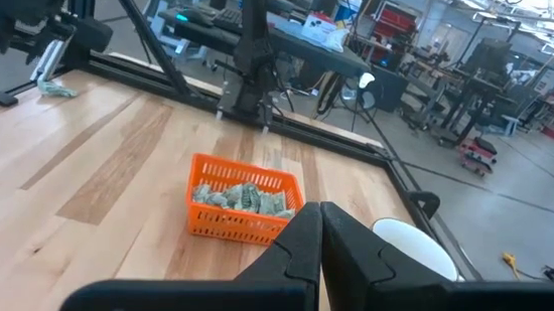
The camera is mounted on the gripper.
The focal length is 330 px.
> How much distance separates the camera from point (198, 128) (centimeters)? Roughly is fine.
64 centimeters
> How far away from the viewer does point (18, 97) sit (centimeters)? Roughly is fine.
53 centimeters
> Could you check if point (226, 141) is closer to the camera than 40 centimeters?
No
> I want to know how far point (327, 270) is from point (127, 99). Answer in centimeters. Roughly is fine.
65 centimeters
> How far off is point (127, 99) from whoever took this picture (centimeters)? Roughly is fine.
65 centimeters
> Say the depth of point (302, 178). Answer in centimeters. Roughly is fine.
61 centimeters
